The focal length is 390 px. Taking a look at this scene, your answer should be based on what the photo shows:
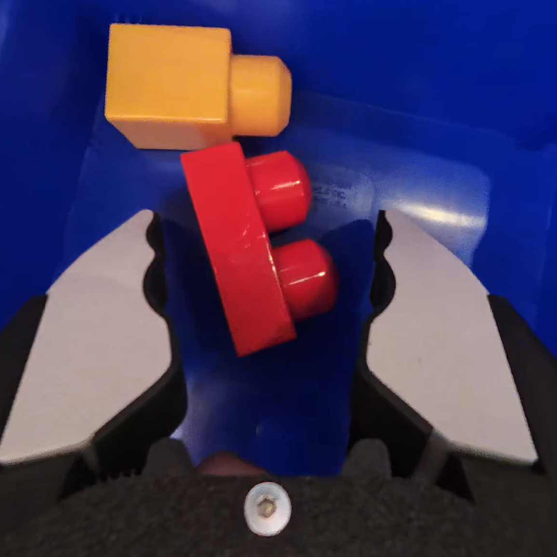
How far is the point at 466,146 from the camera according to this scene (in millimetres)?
151

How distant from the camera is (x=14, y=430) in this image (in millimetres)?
64

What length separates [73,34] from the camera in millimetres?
121

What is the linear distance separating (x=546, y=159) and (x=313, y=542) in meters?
0.165

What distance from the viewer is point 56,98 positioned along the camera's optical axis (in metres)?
0.122

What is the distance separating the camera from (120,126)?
119 millimetres

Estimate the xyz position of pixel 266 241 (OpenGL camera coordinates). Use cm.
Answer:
(-0.4, 1.3, -11.7)

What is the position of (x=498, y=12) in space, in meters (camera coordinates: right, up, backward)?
(0.056, 0.068, -0.092)

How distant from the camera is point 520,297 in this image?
0.153 meters

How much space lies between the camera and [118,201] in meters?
0.147

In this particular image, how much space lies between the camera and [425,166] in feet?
0.495

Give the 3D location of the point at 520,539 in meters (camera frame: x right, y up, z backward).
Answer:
(0.029, -0.030, -0.051)

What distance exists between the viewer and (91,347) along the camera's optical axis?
77 millimetres
